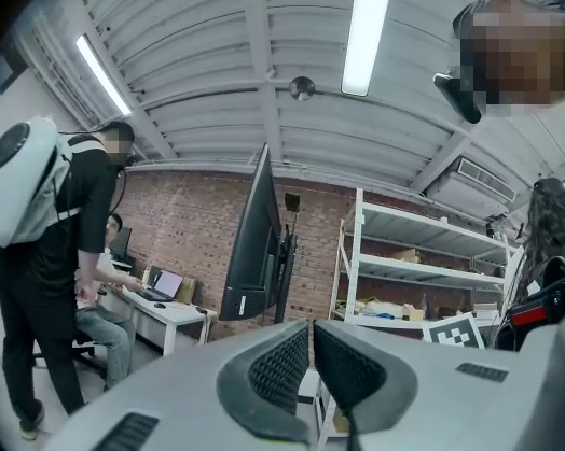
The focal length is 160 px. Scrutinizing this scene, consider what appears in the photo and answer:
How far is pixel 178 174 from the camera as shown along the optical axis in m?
2.50

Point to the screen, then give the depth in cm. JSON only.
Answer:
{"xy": [256, 238], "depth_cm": 65.9}

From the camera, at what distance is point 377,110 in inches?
51.42

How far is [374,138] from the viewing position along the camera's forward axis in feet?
5.25

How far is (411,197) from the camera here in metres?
1.76

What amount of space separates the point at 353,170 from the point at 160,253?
9.482 feet

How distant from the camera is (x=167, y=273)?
1544 millimetres

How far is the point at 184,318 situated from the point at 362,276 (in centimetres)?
168.5

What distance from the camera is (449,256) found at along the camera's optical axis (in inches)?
55.03

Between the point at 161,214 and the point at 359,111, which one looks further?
the point at 161,214

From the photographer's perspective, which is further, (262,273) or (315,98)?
(315,98)

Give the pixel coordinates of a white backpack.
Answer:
(14, 193)

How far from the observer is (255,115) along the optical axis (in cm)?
181.3

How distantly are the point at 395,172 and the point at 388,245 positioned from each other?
110.3 cm

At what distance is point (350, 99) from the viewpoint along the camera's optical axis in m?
1.32

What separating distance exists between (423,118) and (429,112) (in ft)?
0.61

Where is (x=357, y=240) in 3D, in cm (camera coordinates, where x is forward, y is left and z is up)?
(104.8, -52.0, -10.0)

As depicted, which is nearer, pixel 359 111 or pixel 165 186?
pixel 359 111

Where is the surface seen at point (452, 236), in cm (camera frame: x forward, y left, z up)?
(106.6, -162.6, -6.3)
